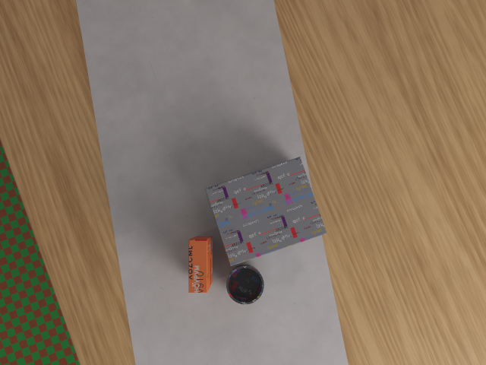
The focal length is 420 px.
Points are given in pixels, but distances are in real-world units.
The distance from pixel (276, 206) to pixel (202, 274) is 111mm.
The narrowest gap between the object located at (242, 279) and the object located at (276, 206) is 6mm.
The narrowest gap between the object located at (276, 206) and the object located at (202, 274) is 13mm.
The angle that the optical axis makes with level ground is 85 deg.
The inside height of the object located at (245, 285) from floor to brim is 32mm.
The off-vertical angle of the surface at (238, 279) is 90 deg.
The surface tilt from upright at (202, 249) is 89 deg.
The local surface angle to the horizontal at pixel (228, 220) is 0 deg.
